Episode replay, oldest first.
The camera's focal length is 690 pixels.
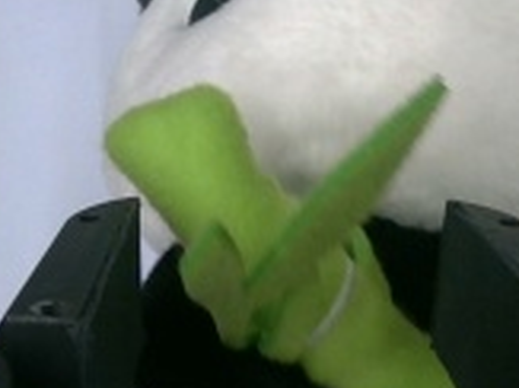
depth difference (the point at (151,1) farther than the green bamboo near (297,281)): 7.9cm
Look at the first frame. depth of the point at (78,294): 7.6cm
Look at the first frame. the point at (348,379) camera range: 11.1cm
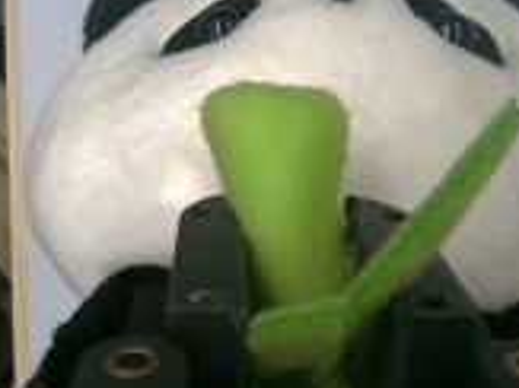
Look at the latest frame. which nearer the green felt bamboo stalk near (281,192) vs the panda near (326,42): the green felt bamboo stalk
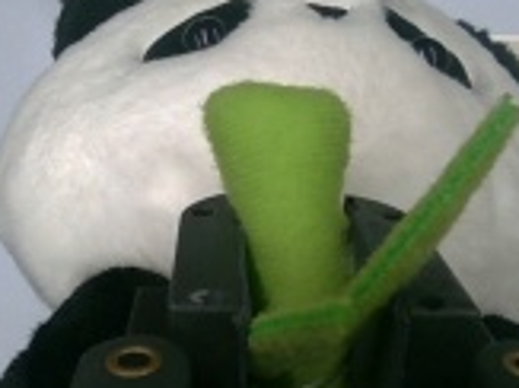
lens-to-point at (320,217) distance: 9.6cm
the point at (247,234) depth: 9.8cm
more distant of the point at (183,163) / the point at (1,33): the point at (1,33)
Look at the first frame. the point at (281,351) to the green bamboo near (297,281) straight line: 1.4cm
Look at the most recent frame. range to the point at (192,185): 12.3cm
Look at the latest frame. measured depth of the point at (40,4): 42.2cm
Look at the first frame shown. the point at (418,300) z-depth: 9.9cm
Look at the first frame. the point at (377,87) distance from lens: 11.6cm
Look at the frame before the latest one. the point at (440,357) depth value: 7.7cm
